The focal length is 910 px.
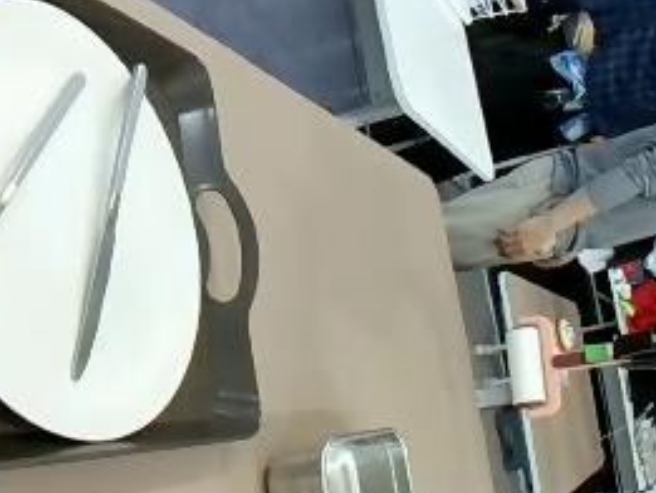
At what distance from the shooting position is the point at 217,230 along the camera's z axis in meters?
0.70

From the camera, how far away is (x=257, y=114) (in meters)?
0.81

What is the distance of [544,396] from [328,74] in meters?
2.15

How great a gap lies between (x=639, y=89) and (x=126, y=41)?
2.50 metres

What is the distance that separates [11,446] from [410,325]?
68.1 centimetres

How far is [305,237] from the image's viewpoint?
0.85m

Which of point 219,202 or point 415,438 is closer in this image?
point 219,202

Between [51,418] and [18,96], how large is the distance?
0.597 feet

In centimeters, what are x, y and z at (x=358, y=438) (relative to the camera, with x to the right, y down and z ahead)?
(2.3, 15.1, 70.8)

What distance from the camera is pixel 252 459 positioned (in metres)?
0.67

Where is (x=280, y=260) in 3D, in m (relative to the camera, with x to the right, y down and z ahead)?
(-0.041, 0.012, 0.783)

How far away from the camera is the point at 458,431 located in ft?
3.72

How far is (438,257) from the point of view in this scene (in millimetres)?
1230

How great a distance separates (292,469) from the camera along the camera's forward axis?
25.90 inches

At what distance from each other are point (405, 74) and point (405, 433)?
24.86 inches

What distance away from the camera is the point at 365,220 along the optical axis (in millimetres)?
1001

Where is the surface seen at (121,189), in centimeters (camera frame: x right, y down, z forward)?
(-13.0, -3.6, 56.5)

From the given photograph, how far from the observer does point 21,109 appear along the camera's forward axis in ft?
1.63

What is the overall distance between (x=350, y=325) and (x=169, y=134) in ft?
1.06
